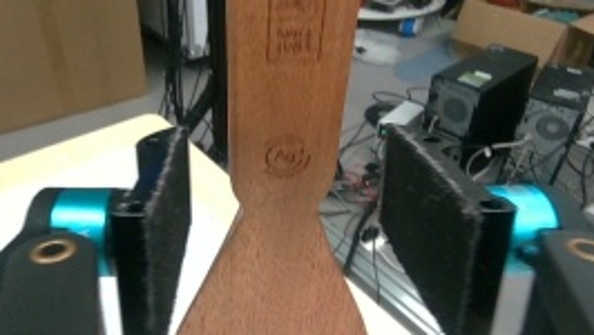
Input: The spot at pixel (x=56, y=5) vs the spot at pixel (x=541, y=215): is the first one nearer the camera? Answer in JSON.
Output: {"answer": false}
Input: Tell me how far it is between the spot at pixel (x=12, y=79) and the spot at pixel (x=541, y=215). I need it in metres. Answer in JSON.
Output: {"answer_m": 2.03}
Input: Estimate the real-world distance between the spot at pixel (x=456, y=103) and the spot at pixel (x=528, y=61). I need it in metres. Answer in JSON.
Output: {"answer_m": 0.32}
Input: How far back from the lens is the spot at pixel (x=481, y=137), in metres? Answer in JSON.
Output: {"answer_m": 1.65}
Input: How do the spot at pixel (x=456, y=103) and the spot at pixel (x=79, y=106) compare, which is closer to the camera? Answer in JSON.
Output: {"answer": "spot at pixel (x=456, y=103)"}
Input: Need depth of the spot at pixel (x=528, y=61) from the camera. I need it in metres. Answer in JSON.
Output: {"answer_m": 1.69}
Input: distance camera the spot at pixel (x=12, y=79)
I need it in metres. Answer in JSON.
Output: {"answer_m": 1.73}
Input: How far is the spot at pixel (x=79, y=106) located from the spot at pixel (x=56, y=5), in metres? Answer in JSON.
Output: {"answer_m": 0.44}
